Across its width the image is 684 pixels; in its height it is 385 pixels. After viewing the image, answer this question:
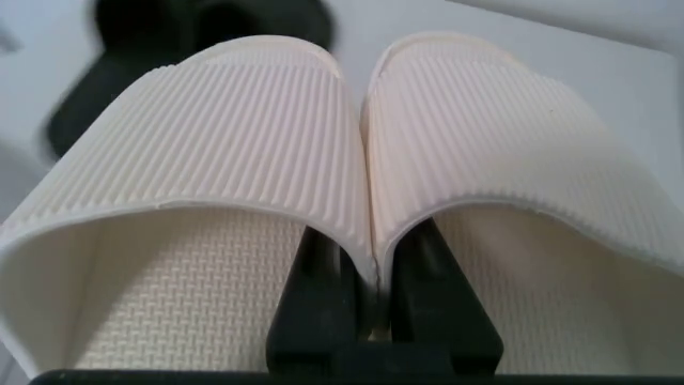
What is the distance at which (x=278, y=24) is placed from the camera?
14.94 inches

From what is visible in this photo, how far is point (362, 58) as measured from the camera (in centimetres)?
36.1

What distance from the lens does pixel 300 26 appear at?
14.84 inches

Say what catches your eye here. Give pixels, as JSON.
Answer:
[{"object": "white slippers", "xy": [247, 150]}]
